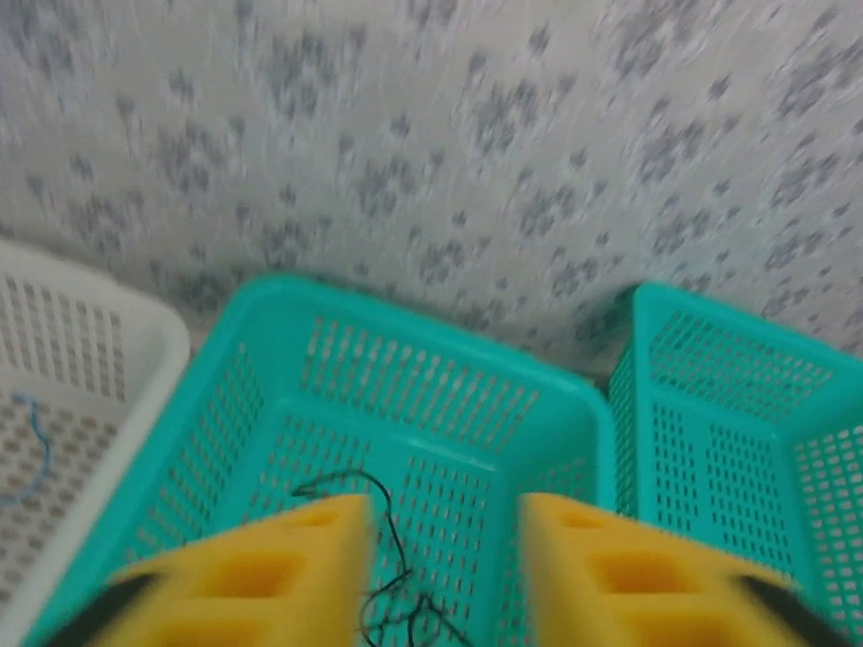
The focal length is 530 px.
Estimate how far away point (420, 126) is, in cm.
30.5
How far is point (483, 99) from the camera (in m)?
0.294
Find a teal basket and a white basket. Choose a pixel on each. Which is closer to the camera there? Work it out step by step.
Teal basket: pixel (313, 380), depth ≈ 39.6 cm
White basket: pixel (91, 347), depth ≈ 33.2 cm
Compare the depths: 33.2 < 39.6
Closer: white basket
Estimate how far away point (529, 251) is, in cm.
40.5
